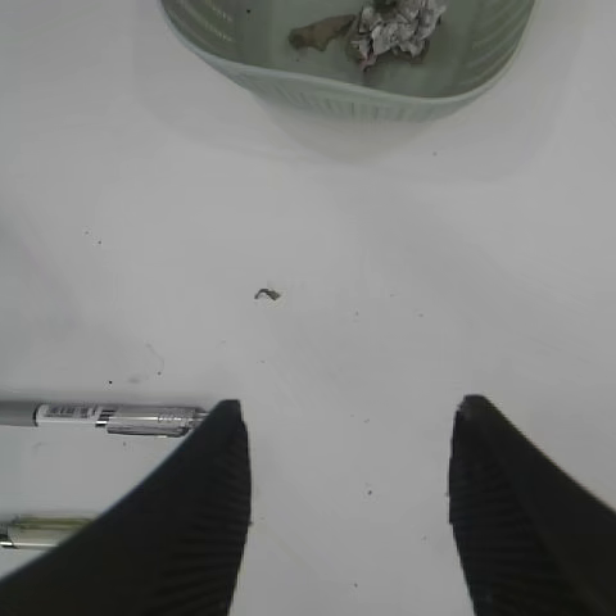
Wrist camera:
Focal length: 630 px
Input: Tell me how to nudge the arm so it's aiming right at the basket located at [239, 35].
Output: Left 2.0 inches, up 2.1 inches.
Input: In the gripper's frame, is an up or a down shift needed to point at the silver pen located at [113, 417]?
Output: Down.
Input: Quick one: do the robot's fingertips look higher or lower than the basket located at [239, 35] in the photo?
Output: Lower.
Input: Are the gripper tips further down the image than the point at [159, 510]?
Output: No.
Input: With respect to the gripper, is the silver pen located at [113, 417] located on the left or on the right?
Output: Left.
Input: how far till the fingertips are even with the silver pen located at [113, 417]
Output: 7.1 inches.
